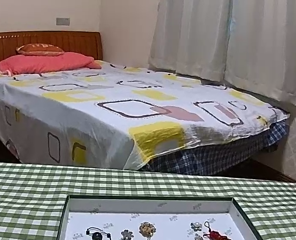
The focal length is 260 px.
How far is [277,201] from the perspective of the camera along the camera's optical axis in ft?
1.948

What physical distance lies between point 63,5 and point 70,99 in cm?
214.1

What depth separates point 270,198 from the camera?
605 mm

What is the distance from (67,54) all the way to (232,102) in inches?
61.02

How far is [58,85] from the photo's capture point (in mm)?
1366

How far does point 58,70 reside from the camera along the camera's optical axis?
2.109 meters

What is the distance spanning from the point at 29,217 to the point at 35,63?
1893 mm

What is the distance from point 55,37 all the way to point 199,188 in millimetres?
2500

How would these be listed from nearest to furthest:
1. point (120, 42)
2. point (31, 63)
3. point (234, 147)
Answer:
point (234, 147) < point (31, 63) < point (120, 42)

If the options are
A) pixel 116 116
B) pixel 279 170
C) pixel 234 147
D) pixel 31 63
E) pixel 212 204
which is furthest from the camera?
pixel 31 63

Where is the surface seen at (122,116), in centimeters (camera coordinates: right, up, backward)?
(-8.3, 1.3, -84.4)

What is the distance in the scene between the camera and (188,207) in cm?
48.2

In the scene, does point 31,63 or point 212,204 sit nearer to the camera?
point 212,204

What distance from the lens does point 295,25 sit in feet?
4.910

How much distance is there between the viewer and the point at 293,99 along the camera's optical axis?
161.2cm

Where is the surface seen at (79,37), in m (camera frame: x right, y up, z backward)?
(-0.741, 0.979, -2.817)

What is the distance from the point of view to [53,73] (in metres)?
1.963

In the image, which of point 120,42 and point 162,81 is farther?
point 120,42

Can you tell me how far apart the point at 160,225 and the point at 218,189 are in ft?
0.810

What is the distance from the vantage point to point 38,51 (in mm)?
2127

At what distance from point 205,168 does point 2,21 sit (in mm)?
2331

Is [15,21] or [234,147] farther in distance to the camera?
[15,21]

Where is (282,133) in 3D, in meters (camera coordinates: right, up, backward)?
(0.886, -0.042, -1.548)
